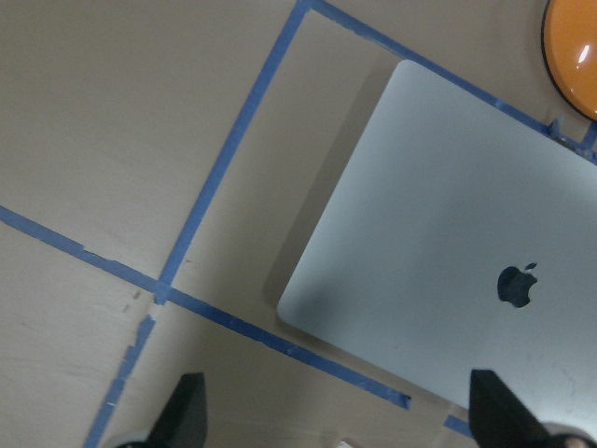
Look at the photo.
(1) Length of the straight line joining the point at (188, 268) and the point at (347, 83), in centimeters? Leave out the unit.
Solution: 18.2
(2) Need depth of the point at (305, 113) from the camera. (in centimeters) Leave out the unit.
Solution: 32.4
(3) depth of the point at (495, 167)
(in centimeters) Leave out the unit.
Solution: 32.3
(4) The point at (316, 264): less than 15 cm from camera? Return a boolean.
Solution: False
(5) What's the distance from my viewpoint to the point at (578, 105), in centimeters? Leave out the unit.
Solution: 33.3
